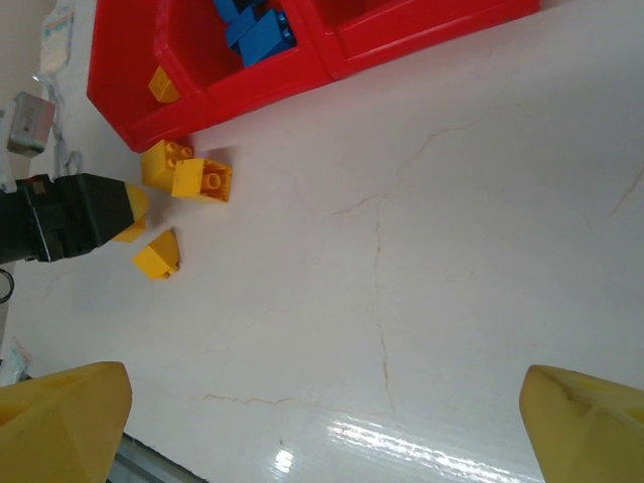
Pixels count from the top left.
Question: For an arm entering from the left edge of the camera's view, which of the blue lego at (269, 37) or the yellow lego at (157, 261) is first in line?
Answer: the yellow lego

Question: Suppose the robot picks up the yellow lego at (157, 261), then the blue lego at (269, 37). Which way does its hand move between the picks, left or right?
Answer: right

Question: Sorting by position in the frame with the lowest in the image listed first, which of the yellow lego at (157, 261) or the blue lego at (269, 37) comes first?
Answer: the yellow lego

